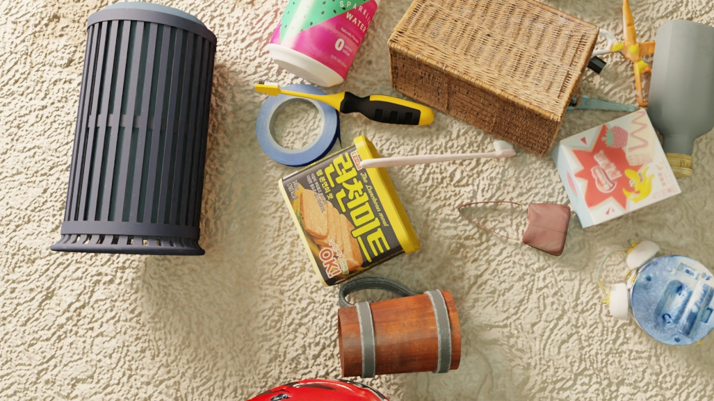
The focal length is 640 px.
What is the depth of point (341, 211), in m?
0.638
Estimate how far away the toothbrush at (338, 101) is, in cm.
70.0
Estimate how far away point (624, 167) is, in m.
0.623
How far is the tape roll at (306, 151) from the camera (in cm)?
71.9
